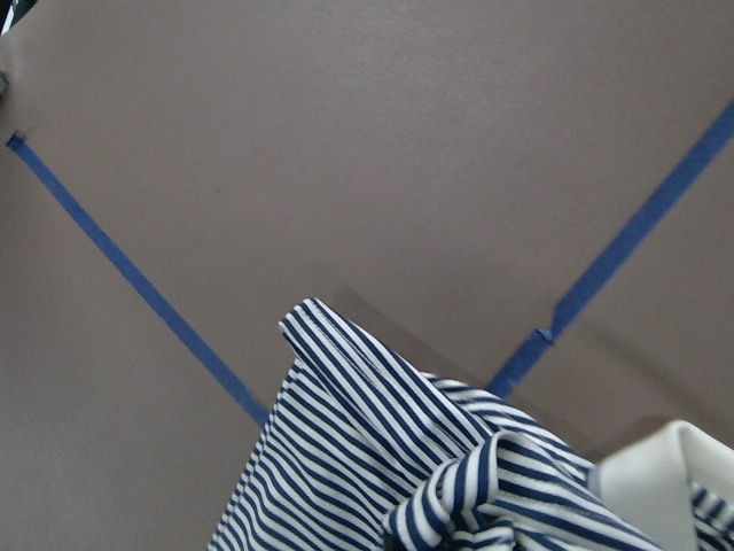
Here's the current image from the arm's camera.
Of the two, pixel 450,278 and pixel 47,232, the farther is pixel 47,232.
distance from pixel 603,168 to pixel 282,18 is roughly 19.7 centimeters
The straight-line distance between pixel 337,338 and pixel 450,278 is 6.2 centimeters.
